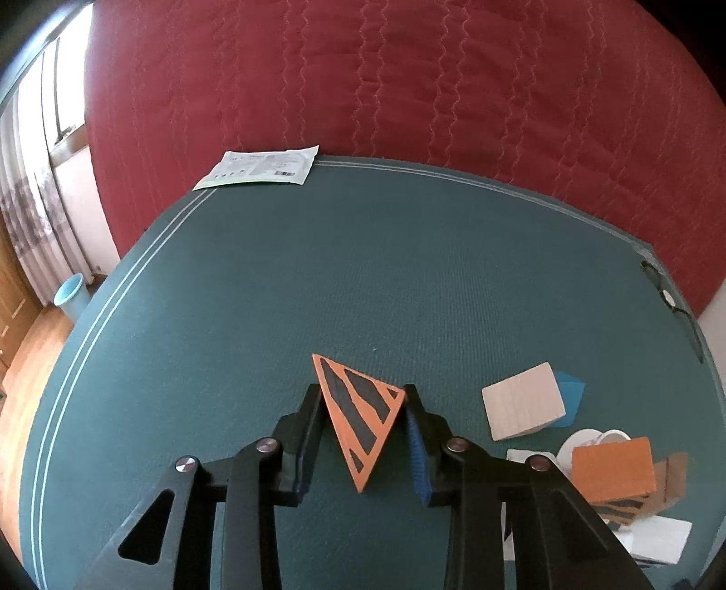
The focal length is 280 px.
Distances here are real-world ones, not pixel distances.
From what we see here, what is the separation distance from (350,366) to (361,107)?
12.79 inches

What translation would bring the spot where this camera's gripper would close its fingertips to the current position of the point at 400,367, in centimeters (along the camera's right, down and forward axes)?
(1.9, -1.0, 1.5)

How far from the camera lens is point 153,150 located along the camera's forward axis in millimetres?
317

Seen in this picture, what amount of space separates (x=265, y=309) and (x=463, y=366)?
12.2cm

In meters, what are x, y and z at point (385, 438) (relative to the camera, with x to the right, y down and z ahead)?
(0.008, 0.043, 0.095)

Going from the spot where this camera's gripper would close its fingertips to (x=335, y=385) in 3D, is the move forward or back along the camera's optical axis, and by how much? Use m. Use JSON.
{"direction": "back", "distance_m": 0.020}

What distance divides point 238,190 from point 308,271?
0.167m

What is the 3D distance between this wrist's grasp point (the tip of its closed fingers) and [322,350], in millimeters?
35

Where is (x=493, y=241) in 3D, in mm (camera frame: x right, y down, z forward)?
(116, -71, 228)

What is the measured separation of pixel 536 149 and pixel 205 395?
44.9cm

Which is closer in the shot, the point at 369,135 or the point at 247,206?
the point at 247,206

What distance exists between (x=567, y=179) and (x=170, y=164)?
638 mm

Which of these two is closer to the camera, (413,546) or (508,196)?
(413,546)

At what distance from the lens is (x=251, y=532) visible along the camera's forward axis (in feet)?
0.141

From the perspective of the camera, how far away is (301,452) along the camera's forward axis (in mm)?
74

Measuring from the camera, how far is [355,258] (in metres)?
0.198

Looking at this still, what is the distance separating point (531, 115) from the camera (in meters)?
0.248

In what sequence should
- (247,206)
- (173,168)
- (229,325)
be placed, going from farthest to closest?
(173,168) → (247,206) → (229,325)

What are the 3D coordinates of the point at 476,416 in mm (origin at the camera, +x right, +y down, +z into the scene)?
(57, 49, 129)

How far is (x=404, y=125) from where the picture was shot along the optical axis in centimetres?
29.5

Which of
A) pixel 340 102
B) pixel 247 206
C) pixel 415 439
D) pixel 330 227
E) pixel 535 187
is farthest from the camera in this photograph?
pixel 535 187

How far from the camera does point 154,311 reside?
0.158 metres

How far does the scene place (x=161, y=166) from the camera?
1.119 feet

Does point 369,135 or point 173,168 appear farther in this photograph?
point 173,168

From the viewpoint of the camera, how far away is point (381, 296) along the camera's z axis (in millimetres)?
177

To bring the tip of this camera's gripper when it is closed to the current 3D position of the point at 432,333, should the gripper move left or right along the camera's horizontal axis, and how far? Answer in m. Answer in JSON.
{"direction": "right", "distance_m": 0.040}

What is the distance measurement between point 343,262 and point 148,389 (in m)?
0.154
